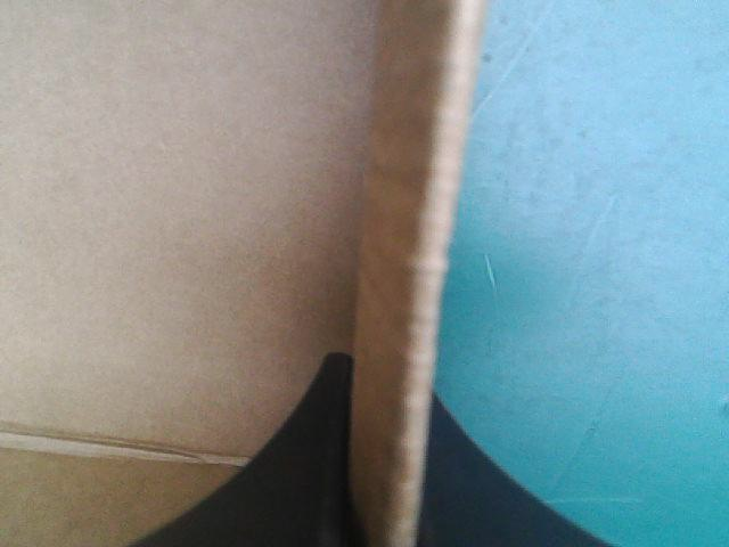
Compute the depth of pixel (672, 402) in camera coordinates.
About 159 mm.
Compute the depth of pixel (261, 392) in camera coordinates.
About 159 mm.
Compute the depth of pixel (597, 514) in camera coordinates.
About 167 mm.
Compute the depth of pixel (273, 239) in camera coordinates.
About 151 mm.
